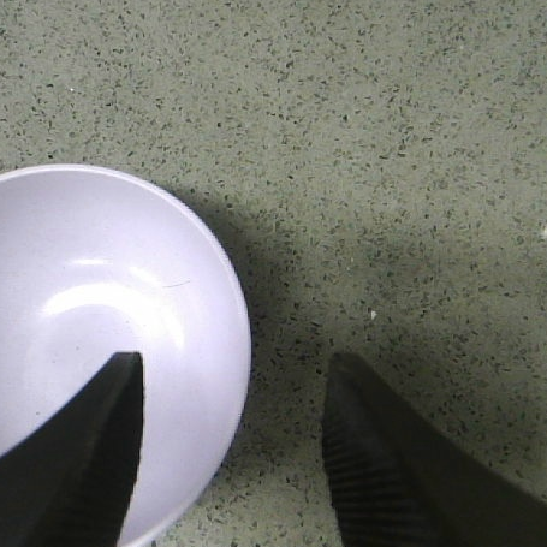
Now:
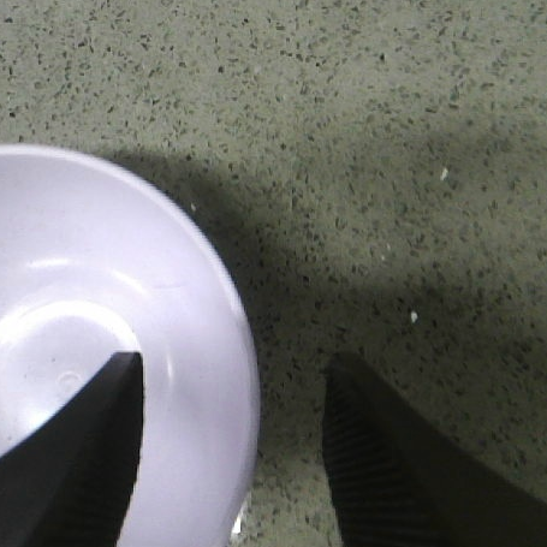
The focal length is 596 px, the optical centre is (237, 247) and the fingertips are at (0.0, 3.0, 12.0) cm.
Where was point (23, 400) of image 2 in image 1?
[51, 383]
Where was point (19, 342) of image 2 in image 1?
[51, 332]
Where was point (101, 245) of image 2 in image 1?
[125, 250]
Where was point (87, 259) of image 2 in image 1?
[112, 262]
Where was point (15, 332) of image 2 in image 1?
[48, 323]
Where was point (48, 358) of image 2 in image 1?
[74, 347]
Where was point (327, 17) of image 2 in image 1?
[302, 88]
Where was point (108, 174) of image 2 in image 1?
[140, 187]
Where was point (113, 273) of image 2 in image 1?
[133, 275]
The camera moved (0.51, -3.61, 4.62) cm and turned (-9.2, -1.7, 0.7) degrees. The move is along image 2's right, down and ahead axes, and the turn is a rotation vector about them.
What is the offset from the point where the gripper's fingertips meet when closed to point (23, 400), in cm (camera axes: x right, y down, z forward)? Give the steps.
Same point in image 1: (51, 383)
Lens distortion: small
Corrected for the turn = (51, 383) rotated by (9.2, 1.7, -0.7) degrees = (75, 286)
Parallax in y = 286 - 400 = -114 px
Pixels from centre = 286 - 247 = 39 px
Depth = (focal length * move down - pixels from centre * move ahead) / parallax = (596 * (-3.61) - 39 * 4.62) / (-114) = (-2151.56 - 180.18) / (-114) = -2331.74 / (-114) = 20.5 cm
Right of the camera = (x - centre x) * depth / focal length = (23 - 237) * 20.5 / 596 = -7.4 cm
Down from the camera = (y - centre y) * depth / focal length = (400 - 247) * 20.5 / 596 = 5.3 cm
From the fingertips = (right, down, depth) - fingertips = (-7.4, 5.3, 20.5) - (0.0, 3.0, 12.0) = (-7.4, 2.3, 8.5) cm
Would the fingertips close on that exact spot? no
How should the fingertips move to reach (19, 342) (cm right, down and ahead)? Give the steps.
Same point in image 1: (51, 332)
Lens distortion: small
Corrected for the turn = (51, 332) rotated by (9.2, 1.7, -0.7) degrees = (72, 238)
Parallax in y = 238 - 342 = -104 px
Pixels from centre = 238 - 247 = -9 px
Depth = (focal length * move down - pixels from centre * move ahead) / parallax = (596 * (-3.61) - (-9) * 4.62) / (-104) = (-2151.56 - (-41.58)) / (-104) = -2109.98 / (-104) = 20.3 cm
Right of the camera = (x - centre x) * depth / focal length = (19 - 237) * 20.3 / 596 = -7.4 cm
Down from the camera = (y - centre y) * depth / focal length = (342 - 247) * 20.3 / 596 = 3.2 cm
From the fingertips = (right, down, depth) - fingertips = (-7.4, 3.2, 20.3) - (0.0, 3.0, 12.0) = (-7.4, 0.2, 8.3) cm
Would the fingertips close on that exact spot? no
